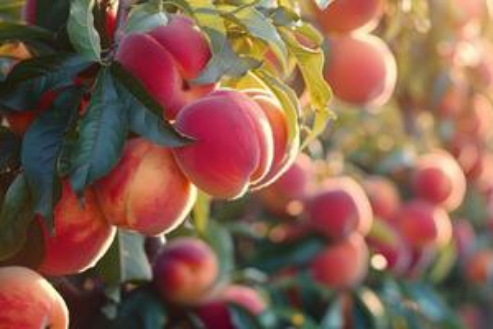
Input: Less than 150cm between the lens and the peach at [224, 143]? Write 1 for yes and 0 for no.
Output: 1
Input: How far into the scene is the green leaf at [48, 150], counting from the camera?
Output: 99.5cm
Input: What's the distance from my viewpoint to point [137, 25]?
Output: 103.3cm
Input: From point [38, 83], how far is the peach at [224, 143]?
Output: 12.7cm
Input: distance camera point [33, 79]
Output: 103.0cm
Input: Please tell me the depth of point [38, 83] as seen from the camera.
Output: 102.6cm
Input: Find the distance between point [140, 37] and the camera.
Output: 103.0cm
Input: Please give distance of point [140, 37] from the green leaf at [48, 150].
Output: 9.8cm
